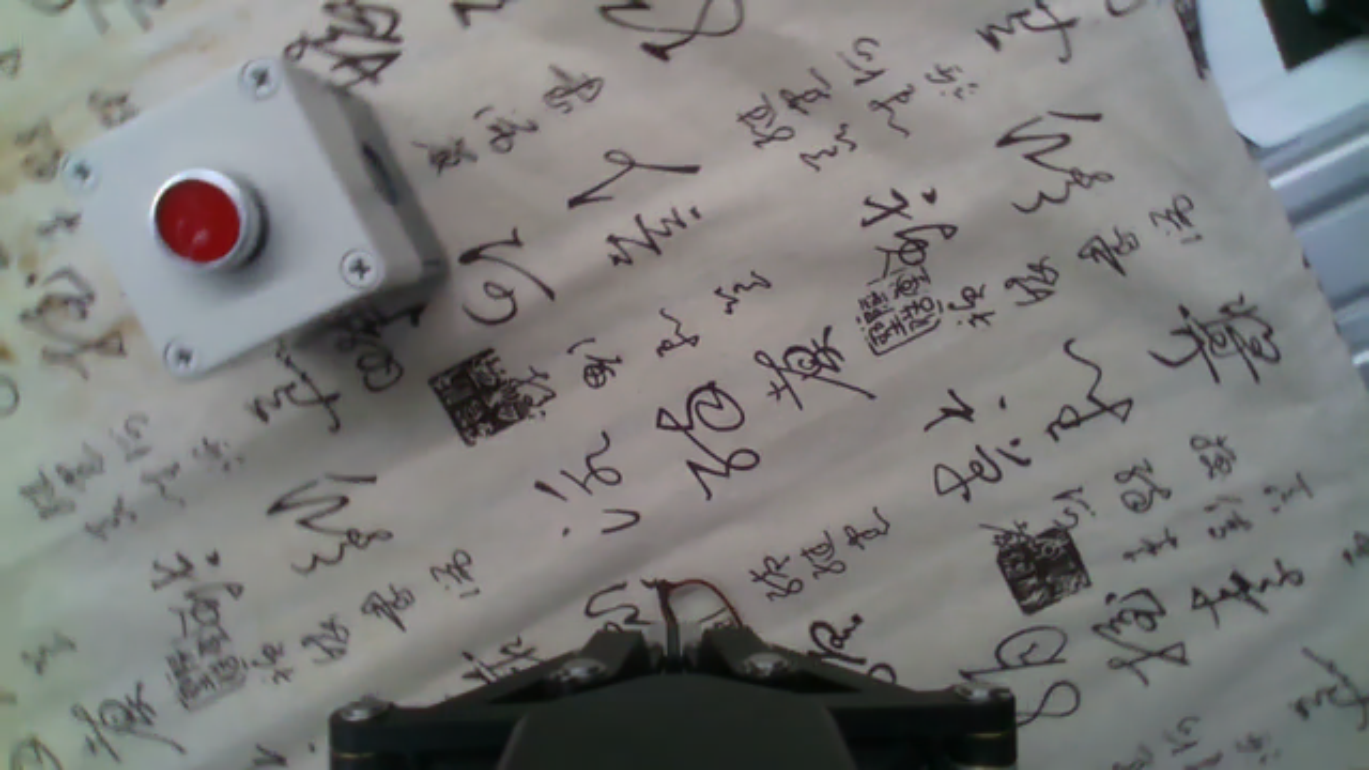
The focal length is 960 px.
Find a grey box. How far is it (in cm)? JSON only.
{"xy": [244, 214], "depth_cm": 27.2}
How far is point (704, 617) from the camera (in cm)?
38.8
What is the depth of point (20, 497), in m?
0.376
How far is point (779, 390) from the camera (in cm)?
37.5
